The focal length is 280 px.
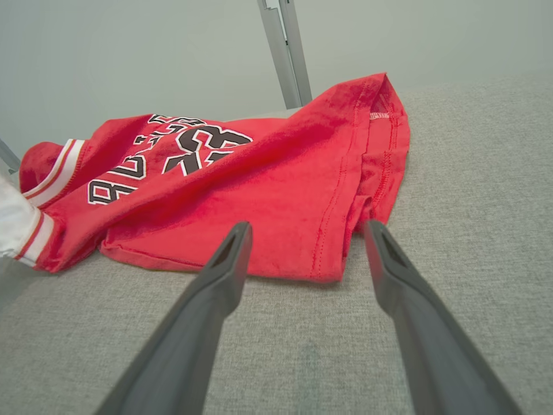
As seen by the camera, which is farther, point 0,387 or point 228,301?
point 0,387

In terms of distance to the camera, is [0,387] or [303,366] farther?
[0,387]

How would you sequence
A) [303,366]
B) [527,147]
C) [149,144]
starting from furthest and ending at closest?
[149,144] > [527,147] > [303,366]

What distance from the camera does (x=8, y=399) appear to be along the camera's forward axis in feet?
0.598

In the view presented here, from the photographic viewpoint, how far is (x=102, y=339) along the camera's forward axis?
0.190m

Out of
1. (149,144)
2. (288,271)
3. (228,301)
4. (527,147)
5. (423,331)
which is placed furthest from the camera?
(149,144)

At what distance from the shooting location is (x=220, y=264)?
8.9cm

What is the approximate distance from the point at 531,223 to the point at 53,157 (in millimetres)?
422

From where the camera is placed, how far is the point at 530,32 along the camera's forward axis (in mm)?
527

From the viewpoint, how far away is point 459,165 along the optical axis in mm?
214

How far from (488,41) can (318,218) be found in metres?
0.664

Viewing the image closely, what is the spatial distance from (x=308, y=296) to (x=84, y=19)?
2.770ft

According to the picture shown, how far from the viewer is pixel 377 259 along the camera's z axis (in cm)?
8.9

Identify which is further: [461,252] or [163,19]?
[163,19]

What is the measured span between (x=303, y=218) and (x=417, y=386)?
0.136 metres

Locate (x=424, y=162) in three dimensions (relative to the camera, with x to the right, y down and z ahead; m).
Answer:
(0.123, -0.037, 0.226)

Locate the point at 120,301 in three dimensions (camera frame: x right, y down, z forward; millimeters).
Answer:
(-110, 66, 207)

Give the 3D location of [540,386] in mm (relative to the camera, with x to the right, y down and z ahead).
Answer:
(111, 76, 108)

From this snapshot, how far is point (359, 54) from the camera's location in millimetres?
625

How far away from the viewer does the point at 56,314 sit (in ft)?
0.712

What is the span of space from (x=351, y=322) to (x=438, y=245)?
0.239ft

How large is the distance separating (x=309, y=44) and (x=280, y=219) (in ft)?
1.890

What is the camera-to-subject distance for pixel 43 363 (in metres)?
0.191
